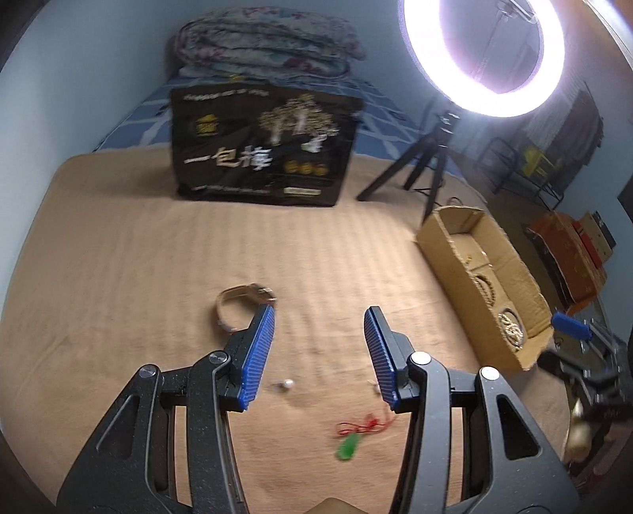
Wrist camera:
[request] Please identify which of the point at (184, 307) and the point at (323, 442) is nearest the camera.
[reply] the point at (323, 442)
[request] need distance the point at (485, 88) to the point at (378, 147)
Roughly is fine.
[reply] about 37 cm
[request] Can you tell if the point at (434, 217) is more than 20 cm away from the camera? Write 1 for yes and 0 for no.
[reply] 1
